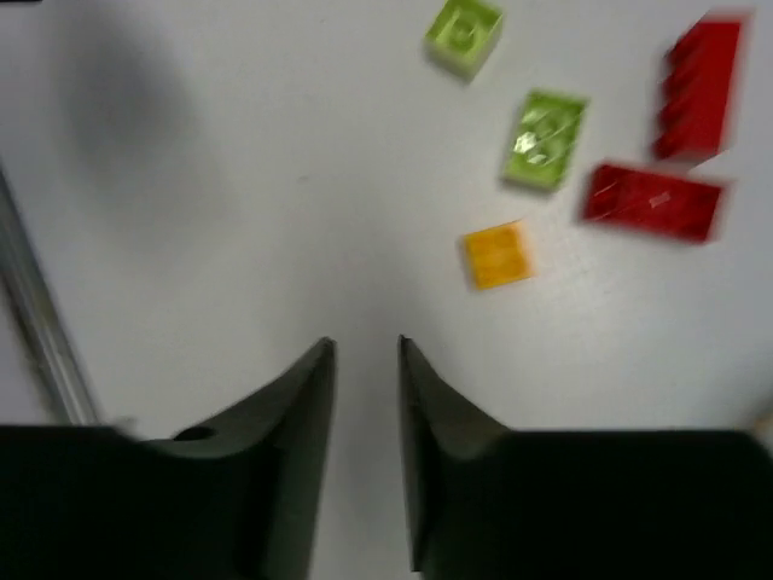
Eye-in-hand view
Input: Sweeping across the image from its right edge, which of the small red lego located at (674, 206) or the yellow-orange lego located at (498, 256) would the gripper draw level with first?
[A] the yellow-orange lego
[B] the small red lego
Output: [B] the small red lego
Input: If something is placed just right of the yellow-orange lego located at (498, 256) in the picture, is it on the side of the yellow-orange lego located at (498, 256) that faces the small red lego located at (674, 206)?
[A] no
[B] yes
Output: [B] yes
